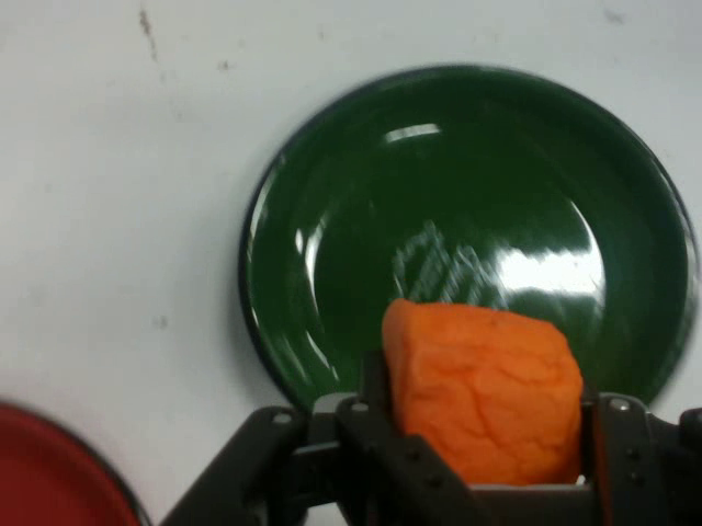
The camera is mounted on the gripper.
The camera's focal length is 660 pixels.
Where in the image can you see the food chunk? Format: JSON
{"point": [484, 395]}

Depth to the spot at pixel (256, 47), please. Measure in mm. Format: JSON
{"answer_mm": 405}

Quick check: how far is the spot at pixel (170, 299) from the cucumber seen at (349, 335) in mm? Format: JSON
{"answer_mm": null}

What distance separates the spot at pixel (632, 355) from the camera in mm? Format: JSON
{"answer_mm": 329}

